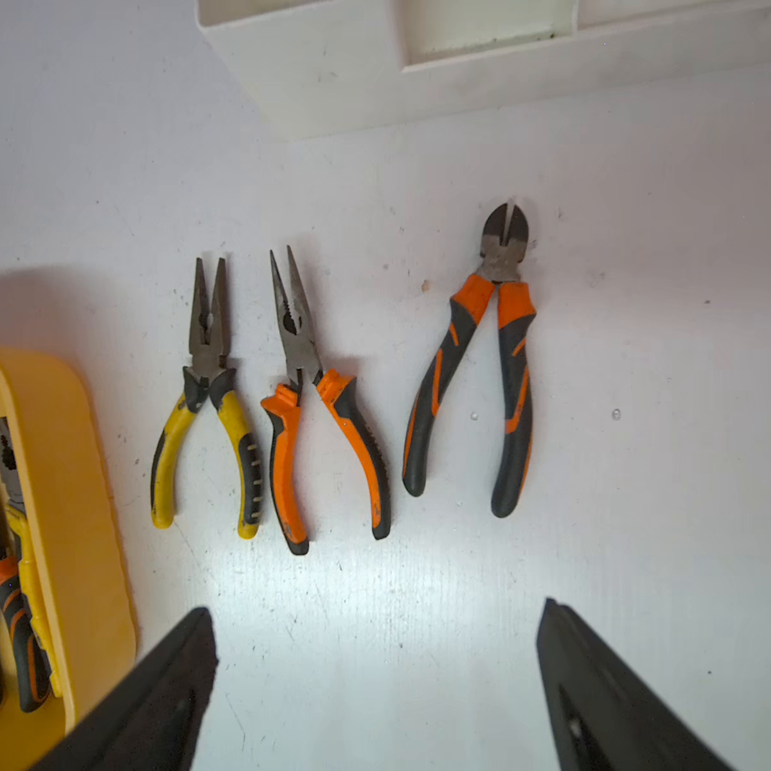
1. If paint floods the photo upward from the bottom, does the yellow-handled pliers located at (205, 378) stay clear of it longer than the orange-and-black pliers located at (505, 234)?
a. yes
b. no
b
2. If the yellow-handled pliers located at (205, 378) and the orange-and-black pliers located at (505, 234) were accidentally swapped, on which side of the yellow-handled pliers located at (205, 378) would the orange-and-black pliers located at (505, 234) then be, right or left?
a. right
b. left
b
3. Which side of the frame should the arm head for if it wants to avoid the yellow-handled pliers located at (205, 378): right or left?
a. left
b. right
b
4. Sorting the image centre and the orange-and-black pliers located at (505, 234) by x descending, which comes first, the centre or the object?
a. the object
b. the centre
a
